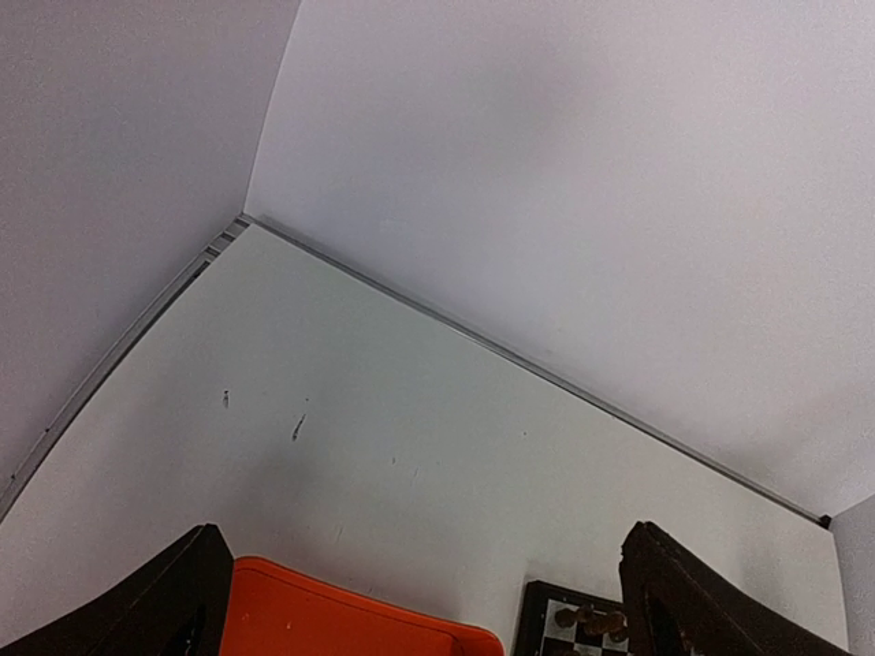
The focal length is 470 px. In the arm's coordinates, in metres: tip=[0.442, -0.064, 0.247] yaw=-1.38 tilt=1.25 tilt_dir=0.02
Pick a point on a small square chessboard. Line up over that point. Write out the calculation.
Small square chessboard: at (542, 636)
Going straight down, the gripper lands at: (265, 628)
Gap right in the picture ≈ 0.208 m
Gap up in the picture ≈ 0.004 m
Picture right, in the arm's axes = (cos(yaw), sin(yaw)) = (cos(-1.38), sin(-1.38)) = (0.190, -0.982)
Picture up, in the arm's axes = (-sin(yaw), cos(yaw)) = (0.982, 0.190)
Move = gap right × picture right + gap up × picture up = 0.208 × (0.190, -0.982) + 0.004 × (0.982, 0.190) = (0.043, -0.203) m
New position = tip + move = (0.442, -0.064) + (0.043, -0.203) = (0.485, -0.267) m
Length of the move = √(0.043² + (-0.203)²) = 0.208 m
Lined up to begin with (within 0.02 m)? 0.208 ≥ 0.02, so no
